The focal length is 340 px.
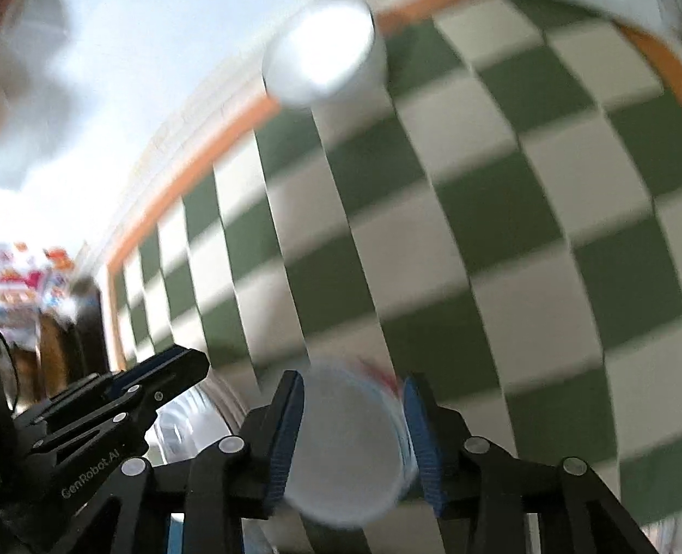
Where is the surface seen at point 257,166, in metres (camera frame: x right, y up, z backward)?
(-0.089, 0.118, -0.340)

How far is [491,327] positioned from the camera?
210mm

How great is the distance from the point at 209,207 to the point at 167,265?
0.120 m

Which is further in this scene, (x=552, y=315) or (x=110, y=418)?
(x=552, y=315)

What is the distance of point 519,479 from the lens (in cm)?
5.9

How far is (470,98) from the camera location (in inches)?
8.75

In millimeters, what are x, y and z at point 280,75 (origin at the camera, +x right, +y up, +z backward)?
(-55, 178, -258)

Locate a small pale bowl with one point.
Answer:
(347, 448)

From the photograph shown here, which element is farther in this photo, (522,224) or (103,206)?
(103,206)

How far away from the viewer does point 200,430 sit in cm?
35.0

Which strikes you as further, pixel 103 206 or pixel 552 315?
pixel 103 206

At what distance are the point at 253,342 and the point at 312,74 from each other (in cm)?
25.3

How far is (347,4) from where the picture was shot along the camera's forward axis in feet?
0.725

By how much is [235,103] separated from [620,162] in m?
0.414

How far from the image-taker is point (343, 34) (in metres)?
0.223

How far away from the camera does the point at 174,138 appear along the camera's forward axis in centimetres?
40.2

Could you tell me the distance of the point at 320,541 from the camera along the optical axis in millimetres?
272

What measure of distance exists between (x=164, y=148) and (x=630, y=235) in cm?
53.0
